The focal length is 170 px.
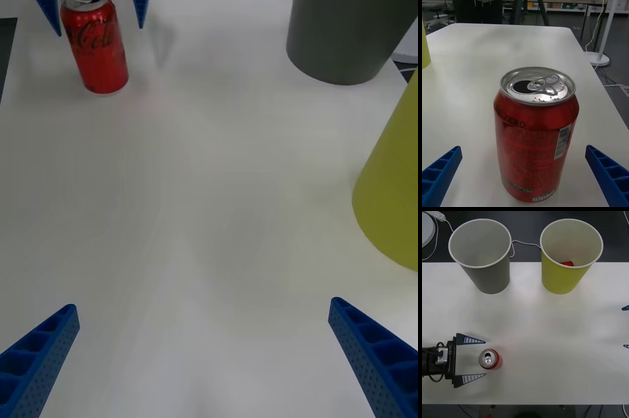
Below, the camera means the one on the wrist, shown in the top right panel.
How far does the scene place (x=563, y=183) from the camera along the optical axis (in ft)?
0.631

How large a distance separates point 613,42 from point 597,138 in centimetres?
364.2

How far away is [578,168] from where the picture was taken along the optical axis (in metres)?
0.209

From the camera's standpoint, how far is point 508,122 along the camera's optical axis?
11.8 cm

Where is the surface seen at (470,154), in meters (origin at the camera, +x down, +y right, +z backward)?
(0.067, -0.071, -0.221)

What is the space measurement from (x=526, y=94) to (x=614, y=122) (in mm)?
222

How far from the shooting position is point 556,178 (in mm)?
159

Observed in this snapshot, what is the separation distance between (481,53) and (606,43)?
130.62 inches

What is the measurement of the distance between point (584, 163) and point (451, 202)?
6.22 inches

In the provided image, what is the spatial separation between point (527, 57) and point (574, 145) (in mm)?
344

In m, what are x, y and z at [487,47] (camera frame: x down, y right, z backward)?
(-0.190, -0.131, -0.573)

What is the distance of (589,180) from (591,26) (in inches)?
187.48

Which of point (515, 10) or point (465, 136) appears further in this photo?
point (515, 10)

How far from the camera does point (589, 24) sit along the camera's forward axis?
14.381ft

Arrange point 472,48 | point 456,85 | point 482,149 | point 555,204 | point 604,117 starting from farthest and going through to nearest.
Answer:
point 472,48, point 456,85, point 604,117, point 482,149, point 555,204

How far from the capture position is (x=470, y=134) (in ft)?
0.818

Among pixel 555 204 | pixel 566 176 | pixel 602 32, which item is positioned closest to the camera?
pixel 555 204

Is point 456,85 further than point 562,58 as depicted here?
No

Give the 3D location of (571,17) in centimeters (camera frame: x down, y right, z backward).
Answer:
(-261.0, 141.2, -511.8)

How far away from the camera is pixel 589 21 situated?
458.1 centimetres

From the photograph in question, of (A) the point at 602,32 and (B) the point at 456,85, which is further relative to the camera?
(A) the point at 602,32

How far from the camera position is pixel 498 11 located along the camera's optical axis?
1457mm

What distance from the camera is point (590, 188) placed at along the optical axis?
0.188 meters
